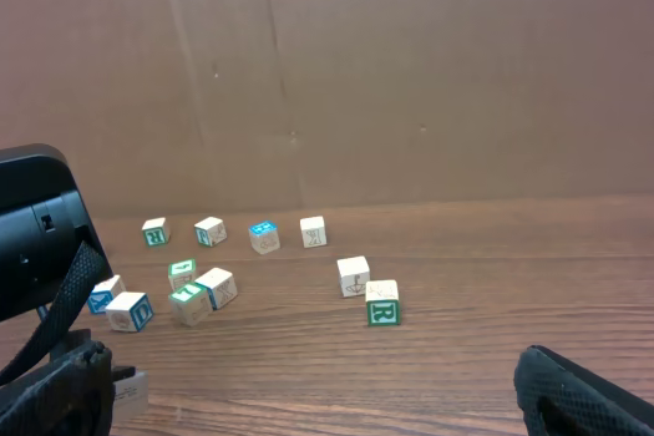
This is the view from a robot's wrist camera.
**If this photo were mirrored horizontally, would the teal-lettered cube at <381, 288> appear to the left or right of the blue-marked cube at <130, 310>?**
left

**If a marble started at the blue-marked cube at <130, 310> and rolled straight toward the left edge of the photo, would it cross the photo's centre line?**
no

